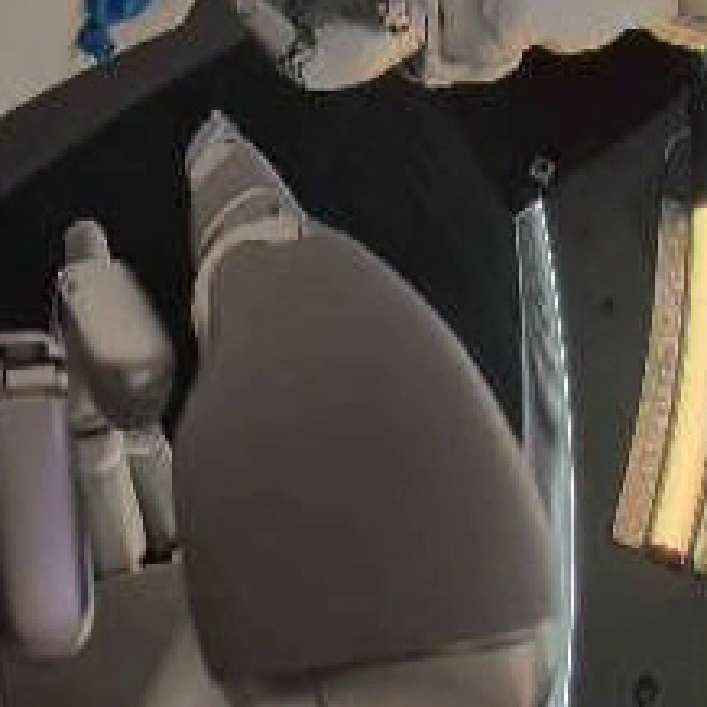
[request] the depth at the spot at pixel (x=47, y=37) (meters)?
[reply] It's 0.177 meters away.
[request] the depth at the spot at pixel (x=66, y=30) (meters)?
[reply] It's 0.191 meters away.
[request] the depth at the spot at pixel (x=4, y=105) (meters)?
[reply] It's 0.184 meters away.
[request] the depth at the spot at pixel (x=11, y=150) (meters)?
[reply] It's 0.241 meters away.
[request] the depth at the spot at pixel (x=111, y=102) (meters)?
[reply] It's 0.358 meters away.
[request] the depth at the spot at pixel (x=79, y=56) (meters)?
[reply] It's 0.227 meters away.
